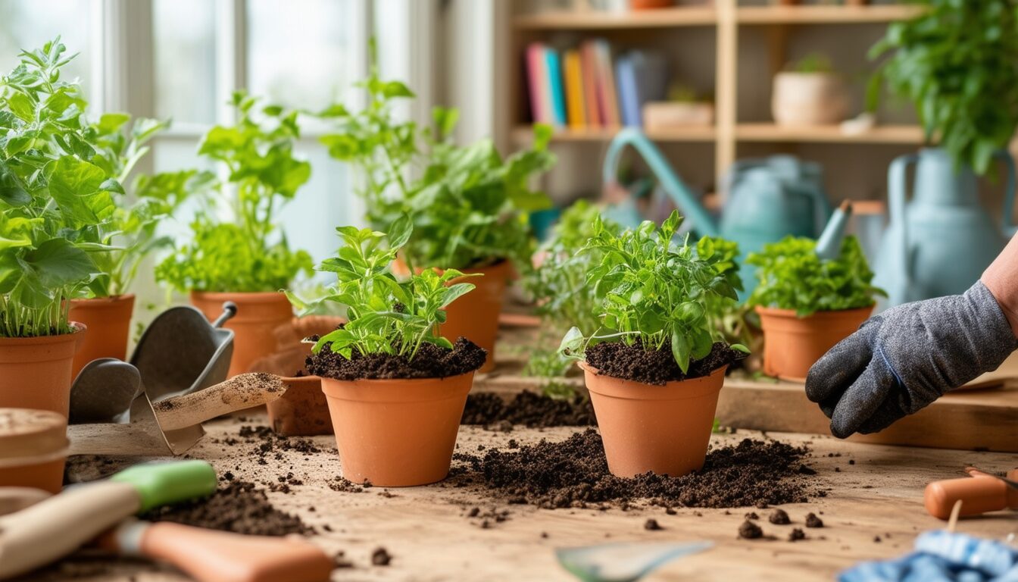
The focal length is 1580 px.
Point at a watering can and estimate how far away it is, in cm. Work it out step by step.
Location: (749, 197)
Endpoints: (605, 160), (827, 219)
Span in pixels = sqrt((827 - 605)^2 + (219 - 160)^2) = 230 px
Physical span: about 30.3 cm
Depth = focal length * physical span / span in pixels = 1580 * 30.3 / 230 = 208.1 cm
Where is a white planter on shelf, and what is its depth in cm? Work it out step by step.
Location: (808, 99)
Endpoints: (771, 98), (847, 100)
Span in pixels = sqrt((847 - 771)^2 + (100 - 98)^2) = 76 px
Physical span: about 12.1 cm
Depth = focal length * physical span / span in pixels = 1580 * 12.1 / 76 = 251.6 cm
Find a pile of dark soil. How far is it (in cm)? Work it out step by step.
Location: (597, 484)
Endpoints: (456, 457), (822, 493)
Span in pixels = sqrt((822 - 456)^2 + (493 - 457)^2) = 368 px
Physical span: about 29.9 cm
Depth = focal length * physical span / span in pixels = 1580 * 29.9 / 368 = 128.4 cm
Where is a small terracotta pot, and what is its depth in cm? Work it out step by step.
Location: (396, 427)
Endpoints: (336, 434), (459, 419)
Span in pixels = sqrt((459 - 336)^2 + (434 - 419)^2) = 124 px
Physical span: about 9.9 cm
Depth = focal length * physical span / span in pixels = 1580 * 9.9 / 124 = 126.1 cm
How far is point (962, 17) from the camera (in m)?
2.36
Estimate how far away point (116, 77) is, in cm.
159.3
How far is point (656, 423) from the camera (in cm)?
127.9
